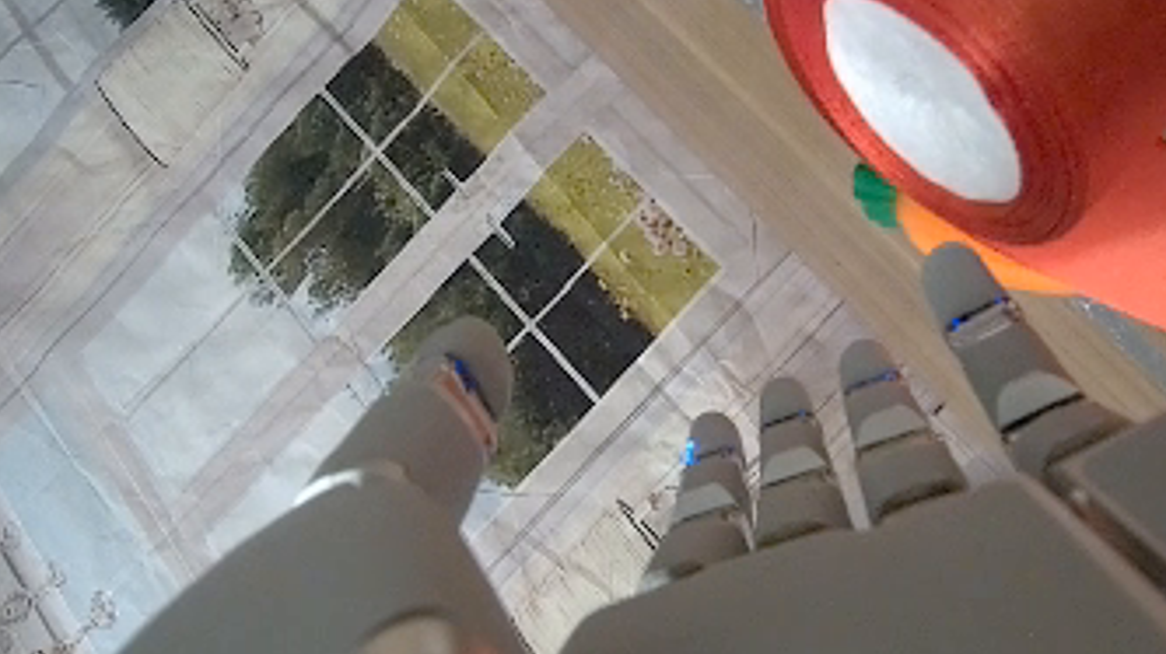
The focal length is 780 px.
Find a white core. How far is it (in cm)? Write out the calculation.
Location: (912, 89)
Edge pixels: (823, 2), (1016, 195)
Apparent size = √((1016 - 823)² + (195 - 2)²) = 273 px
True size ≈ 5.9 cm
Distance from the camera = focal length · true size / apparent size = 780 · 5.9 / 273 = 16.9 cm
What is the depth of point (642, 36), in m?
0.474
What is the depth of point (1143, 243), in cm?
20.1
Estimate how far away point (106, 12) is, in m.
0.709
